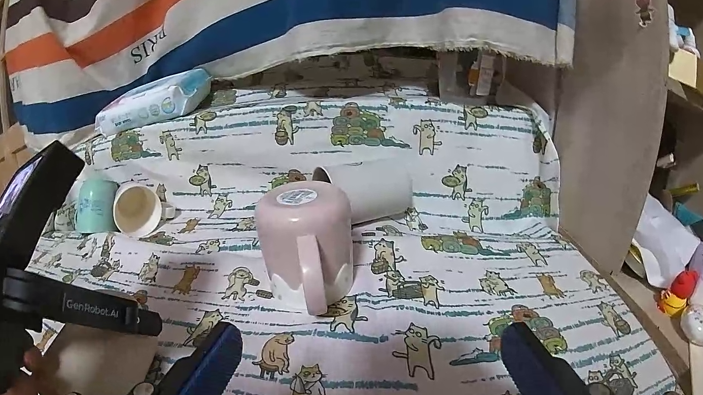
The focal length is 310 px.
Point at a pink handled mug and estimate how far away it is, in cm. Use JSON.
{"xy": [303, 220], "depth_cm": 23.2}
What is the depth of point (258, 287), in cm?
28.9
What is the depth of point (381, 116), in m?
0.41
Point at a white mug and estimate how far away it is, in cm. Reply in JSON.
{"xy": [139, 211], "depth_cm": 38.7}
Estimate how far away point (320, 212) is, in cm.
23.6
